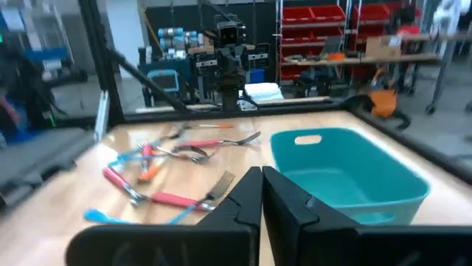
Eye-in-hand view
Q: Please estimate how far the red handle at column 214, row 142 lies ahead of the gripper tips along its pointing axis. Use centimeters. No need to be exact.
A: 41 cm
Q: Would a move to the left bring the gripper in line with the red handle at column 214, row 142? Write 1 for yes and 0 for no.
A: 1
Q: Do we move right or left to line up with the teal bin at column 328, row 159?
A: right
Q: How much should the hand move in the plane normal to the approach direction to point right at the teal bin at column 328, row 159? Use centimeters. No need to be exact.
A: 15 cm to the right; 13 cm down
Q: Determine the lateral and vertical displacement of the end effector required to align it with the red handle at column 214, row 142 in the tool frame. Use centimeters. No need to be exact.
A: 7 cm to the left; 16 cm down
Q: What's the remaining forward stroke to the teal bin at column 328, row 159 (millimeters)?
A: 277 mm
